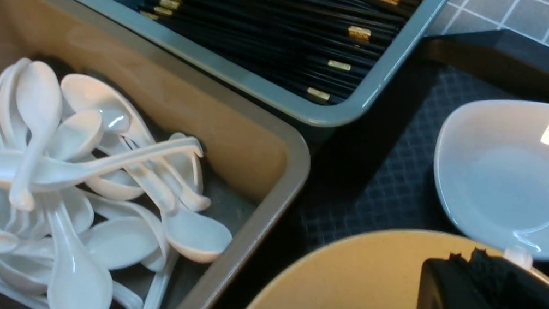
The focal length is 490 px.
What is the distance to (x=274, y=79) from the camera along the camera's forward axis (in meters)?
0.441

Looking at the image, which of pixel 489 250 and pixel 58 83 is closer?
pixel 489 250

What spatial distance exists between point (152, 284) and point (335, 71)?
0.235 metres

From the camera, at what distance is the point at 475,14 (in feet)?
1.566

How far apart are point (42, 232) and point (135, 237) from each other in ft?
0.227

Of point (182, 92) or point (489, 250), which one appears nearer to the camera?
point (489, 250)

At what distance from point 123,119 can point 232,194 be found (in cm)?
10.5

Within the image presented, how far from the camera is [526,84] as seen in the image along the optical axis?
0.420 m

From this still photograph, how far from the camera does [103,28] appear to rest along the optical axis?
1.271ft

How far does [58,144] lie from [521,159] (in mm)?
361

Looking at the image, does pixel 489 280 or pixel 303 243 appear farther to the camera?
pixel 303 243

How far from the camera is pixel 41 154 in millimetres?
371

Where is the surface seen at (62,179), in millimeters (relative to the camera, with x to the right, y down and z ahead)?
(-153, 18, 357)

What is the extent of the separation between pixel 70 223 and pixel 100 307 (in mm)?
75

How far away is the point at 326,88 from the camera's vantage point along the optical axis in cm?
42.9

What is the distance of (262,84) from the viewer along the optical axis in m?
0.341

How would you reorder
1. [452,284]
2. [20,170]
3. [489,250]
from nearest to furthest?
[452,284] < [489,250] < [20,170]

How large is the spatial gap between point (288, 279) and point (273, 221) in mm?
34

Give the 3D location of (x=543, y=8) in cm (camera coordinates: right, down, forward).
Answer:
(25.5, -13.8, 47.4)

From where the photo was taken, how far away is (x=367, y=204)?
38.8 centimetres

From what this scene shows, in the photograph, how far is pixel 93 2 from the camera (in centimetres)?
39.9

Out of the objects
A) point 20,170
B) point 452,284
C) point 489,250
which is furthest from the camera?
point 20,170

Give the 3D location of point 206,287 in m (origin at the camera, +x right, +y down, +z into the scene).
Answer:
(-0.038, 0.074, 0.272)
